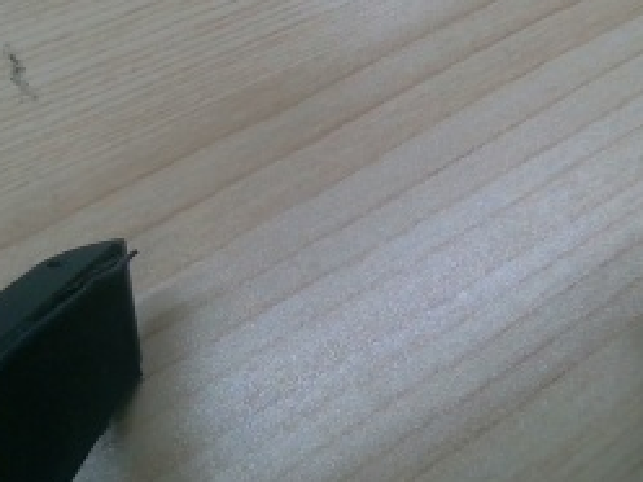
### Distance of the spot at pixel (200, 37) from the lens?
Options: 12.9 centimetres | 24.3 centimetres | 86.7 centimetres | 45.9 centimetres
12.9 centimetres

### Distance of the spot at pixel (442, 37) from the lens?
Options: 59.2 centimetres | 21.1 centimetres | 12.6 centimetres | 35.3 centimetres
12.6 centimetres

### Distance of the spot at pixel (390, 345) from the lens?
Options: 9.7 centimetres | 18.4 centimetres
9.7 centimetres

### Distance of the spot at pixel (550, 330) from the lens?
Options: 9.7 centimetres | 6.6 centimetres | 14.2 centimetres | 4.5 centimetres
9.7 centimetres

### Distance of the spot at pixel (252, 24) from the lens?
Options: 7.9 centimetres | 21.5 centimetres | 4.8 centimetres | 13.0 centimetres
13.0 centimetres

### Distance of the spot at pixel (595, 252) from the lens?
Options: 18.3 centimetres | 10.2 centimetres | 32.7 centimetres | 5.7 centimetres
10.2 centimetres

